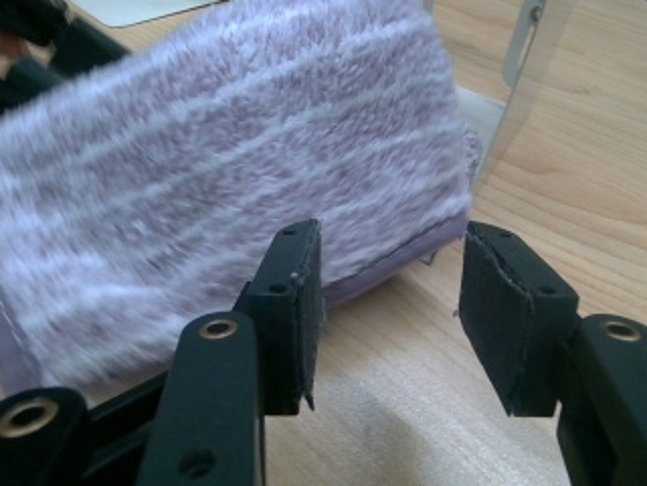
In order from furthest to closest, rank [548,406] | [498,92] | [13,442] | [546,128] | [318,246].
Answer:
[498,92]
[546,128]
[318,246]
[548,406]
[13,442]

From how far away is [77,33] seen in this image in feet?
0.563

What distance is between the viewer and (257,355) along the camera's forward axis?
0.066 m

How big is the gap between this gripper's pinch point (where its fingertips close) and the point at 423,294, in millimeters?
48

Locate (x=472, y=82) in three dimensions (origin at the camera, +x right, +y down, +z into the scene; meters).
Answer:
(0.091, -0.099, 0.263)

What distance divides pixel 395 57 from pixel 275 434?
11.3cm

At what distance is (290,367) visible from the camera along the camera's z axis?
7.4 centimetres

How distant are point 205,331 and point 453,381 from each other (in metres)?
0.090

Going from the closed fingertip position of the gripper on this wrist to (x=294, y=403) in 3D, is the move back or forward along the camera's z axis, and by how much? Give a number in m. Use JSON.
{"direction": "back", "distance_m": 0.035}

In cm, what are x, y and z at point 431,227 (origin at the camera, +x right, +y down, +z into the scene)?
(3.5, -0.5, 13.8)

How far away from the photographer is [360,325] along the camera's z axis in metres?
0.145

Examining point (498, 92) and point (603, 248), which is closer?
point (603, 248)

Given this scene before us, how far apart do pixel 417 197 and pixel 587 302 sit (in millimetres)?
78

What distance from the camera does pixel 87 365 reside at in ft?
0.339

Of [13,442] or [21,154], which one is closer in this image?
[13,442]

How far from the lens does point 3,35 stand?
0.176 meters

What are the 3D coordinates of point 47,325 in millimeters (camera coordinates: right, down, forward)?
(-66, 20, 110)

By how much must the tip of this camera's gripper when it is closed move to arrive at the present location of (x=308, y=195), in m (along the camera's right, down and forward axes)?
(-0.022, -0.021, 0.020)

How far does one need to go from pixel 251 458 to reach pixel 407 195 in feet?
0.333

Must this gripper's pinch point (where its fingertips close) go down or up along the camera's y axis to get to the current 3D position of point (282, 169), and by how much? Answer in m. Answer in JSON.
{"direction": "up", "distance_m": 0.028}

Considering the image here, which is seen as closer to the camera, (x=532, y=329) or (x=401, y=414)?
(x=532, y=329)

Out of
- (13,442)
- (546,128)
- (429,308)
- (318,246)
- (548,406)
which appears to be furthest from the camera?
(546,128)

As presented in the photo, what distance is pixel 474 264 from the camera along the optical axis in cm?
9.3

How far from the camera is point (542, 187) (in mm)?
198

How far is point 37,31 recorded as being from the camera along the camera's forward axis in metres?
0.177

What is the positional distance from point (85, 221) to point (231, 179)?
0.042 m
